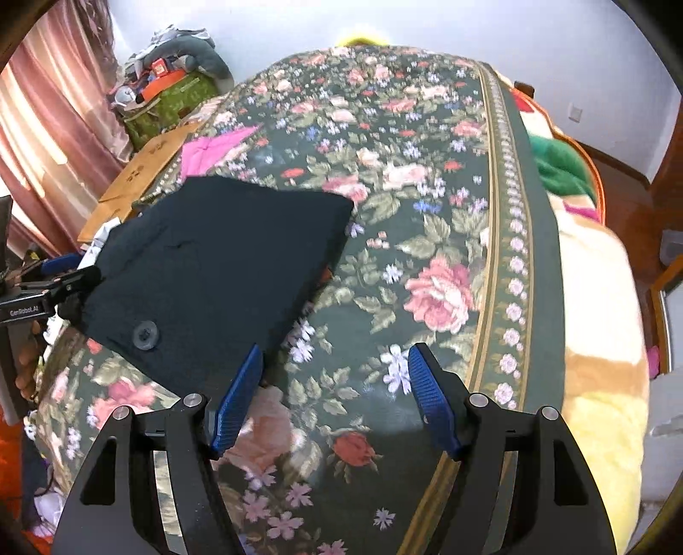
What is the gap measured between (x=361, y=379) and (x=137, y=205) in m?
0.560

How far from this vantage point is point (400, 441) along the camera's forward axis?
0.109m

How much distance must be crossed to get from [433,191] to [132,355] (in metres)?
0.282

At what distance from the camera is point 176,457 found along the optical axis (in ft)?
0.153

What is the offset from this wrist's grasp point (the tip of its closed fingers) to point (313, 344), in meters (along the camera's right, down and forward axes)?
(-0.013, -0.001, 0.024)

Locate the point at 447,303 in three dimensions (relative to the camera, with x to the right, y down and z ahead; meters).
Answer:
(0.072, 0.013, 0.157)

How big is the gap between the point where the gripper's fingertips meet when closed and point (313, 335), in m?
0.032

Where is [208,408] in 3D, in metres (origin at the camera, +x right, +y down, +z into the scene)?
(-0.039, 0.039, 0.068)

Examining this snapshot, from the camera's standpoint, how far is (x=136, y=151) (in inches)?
50.40

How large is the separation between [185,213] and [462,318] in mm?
264

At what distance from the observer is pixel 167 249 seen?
19.9 centimetres

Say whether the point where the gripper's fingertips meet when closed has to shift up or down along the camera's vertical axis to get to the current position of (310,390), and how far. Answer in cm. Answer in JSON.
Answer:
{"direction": "down", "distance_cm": 2.0}

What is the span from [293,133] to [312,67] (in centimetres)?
40.9

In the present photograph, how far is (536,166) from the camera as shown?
8.32 inches

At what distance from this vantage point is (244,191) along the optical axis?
0.245 metres

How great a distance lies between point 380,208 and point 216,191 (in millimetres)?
175

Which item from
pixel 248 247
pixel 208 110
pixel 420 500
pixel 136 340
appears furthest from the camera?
pixel 208 110

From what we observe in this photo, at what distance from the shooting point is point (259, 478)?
9.3cm

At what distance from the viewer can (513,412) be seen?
0.065 metres

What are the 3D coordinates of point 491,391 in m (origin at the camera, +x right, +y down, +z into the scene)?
(0.084, 0.058, 0.114)

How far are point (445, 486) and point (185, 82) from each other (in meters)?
1.863

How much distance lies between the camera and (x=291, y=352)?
14.7 centimetres

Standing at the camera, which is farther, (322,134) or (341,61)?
(341,61)

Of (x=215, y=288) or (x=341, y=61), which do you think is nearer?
(x=215, y=288)

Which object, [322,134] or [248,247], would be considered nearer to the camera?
[248,247]

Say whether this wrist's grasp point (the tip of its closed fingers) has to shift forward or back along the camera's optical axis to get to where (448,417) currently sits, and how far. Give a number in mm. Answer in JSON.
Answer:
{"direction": "back", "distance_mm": 61}

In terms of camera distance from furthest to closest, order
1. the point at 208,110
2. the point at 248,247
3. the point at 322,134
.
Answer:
the point at 208,110, the point at 322,134, the point at 248,247
